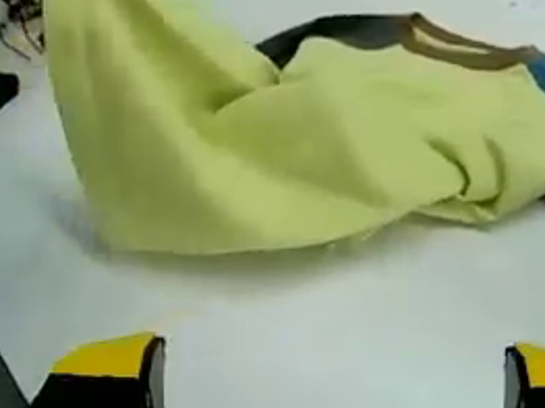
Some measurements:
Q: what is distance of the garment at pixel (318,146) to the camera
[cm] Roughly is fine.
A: around 21 cm
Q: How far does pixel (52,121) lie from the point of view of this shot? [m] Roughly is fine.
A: around 0.37 m
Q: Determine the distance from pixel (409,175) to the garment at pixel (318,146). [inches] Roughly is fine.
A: around 2 in
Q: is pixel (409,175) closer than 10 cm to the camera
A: no
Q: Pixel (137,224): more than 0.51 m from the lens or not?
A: no
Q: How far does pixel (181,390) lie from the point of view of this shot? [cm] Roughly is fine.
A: around 18 cm
